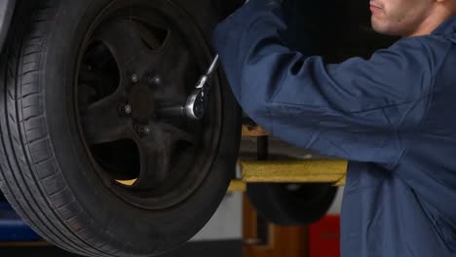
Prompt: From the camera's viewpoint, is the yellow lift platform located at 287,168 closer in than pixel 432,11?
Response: No

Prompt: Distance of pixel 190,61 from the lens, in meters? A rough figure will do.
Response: ~2.96 meters

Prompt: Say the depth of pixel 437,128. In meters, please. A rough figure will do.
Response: ~2.56 meters

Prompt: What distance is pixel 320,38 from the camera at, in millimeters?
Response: ~3320 millimeters

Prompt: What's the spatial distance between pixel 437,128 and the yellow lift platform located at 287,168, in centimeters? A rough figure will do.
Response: ~127 centimeters

